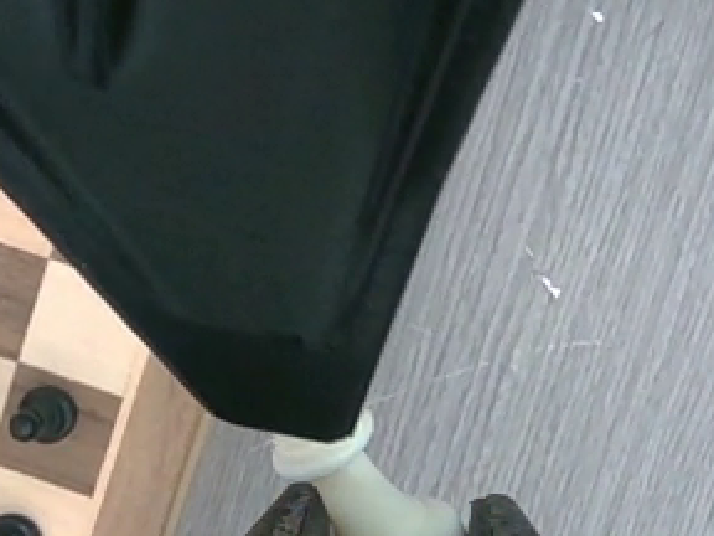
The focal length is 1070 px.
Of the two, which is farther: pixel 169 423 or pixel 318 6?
pixel 169 423

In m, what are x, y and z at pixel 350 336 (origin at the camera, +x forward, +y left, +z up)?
(0.084, 0.000, -0.005)

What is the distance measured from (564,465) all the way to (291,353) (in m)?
0.247

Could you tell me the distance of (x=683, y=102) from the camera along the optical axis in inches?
12.34

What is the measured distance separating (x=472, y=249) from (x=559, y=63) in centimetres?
5.9

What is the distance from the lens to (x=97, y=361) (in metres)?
0.297

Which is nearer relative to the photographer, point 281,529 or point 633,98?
point 281,529

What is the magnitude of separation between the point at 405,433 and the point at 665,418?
0.078m

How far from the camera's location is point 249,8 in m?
0.071

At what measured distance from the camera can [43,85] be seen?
7.4 centimetres

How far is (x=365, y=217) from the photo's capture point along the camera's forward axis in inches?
3.09

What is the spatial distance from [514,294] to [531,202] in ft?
0.090

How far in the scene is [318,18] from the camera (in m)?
0.071

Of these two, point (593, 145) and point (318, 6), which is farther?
point (593, 145)

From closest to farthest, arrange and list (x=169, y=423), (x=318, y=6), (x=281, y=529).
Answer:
(x=318, y=6) < (x=281, y=529) < (x=169, y=423)

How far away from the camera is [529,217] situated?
12.46 inches

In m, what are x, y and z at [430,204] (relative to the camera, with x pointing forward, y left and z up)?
(0.079, -0.005, 0.004)

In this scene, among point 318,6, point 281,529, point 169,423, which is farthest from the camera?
point 169,423

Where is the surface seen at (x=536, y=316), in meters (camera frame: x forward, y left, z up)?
(0.317, -0.054, -0.015)

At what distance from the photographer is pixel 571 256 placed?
0.316 m

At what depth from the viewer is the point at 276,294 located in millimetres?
82
